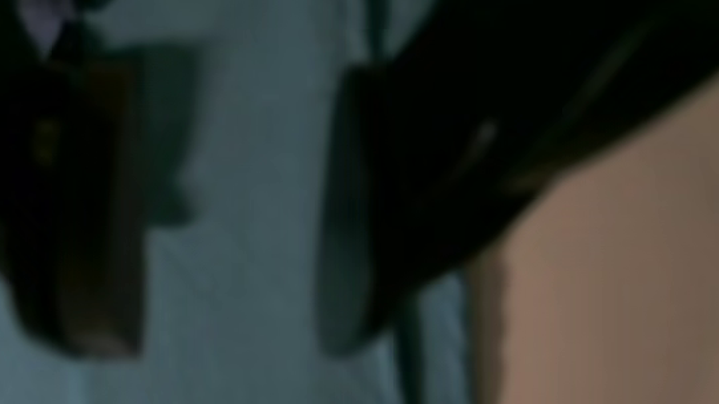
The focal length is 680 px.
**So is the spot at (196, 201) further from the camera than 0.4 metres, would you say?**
no

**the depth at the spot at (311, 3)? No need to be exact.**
I'd estimate 0.26 metres.

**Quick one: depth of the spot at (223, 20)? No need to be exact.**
Close to 0.27 metres.

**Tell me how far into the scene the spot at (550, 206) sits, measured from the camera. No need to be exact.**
Depth: 0.24 metres.

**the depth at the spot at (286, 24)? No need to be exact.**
Depth: 0.26 metres.

